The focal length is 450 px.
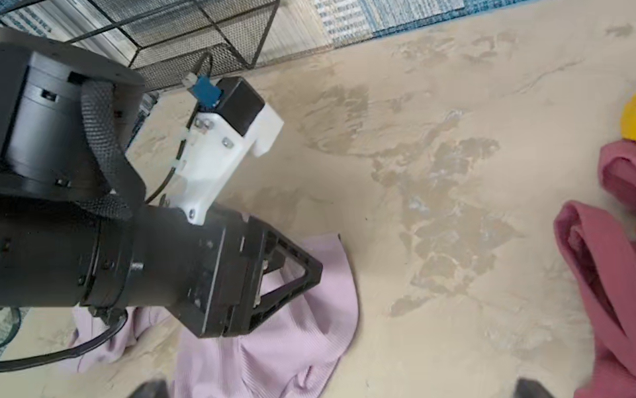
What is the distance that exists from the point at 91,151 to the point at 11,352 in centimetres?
56.3

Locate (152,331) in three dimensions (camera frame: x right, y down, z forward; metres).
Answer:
(-0.179, 0.133, 0.513)

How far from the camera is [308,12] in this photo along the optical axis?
2.033 ft

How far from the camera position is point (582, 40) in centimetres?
40.3

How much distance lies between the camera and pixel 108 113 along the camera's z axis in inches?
8.34

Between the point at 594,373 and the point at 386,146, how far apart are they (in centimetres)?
27.3

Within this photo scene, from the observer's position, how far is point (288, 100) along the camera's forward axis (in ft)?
2.001

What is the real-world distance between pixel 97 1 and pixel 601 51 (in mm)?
724

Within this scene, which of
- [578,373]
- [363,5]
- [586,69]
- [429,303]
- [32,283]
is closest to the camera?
[32,283]

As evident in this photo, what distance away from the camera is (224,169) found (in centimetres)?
28.8

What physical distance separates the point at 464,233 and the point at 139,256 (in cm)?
24.8

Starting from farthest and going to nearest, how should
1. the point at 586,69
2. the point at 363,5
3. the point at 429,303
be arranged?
the point at 363,5 > the point at 586,69 > the point at 429,303

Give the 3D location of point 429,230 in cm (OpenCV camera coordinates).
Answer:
(9.9, 2.4, 38.9)

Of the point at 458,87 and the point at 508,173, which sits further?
the point at 458,87

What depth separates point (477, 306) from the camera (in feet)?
1.098

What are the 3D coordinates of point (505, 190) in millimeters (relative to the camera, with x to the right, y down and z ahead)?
(158, -8, 368)

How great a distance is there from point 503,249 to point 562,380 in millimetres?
93

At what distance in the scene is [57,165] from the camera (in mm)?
208

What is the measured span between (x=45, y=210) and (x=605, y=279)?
0.291 metres

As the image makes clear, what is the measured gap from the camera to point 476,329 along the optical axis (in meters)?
0.327

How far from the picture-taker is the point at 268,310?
0.310m

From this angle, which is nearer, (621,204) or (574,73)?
(621,204)
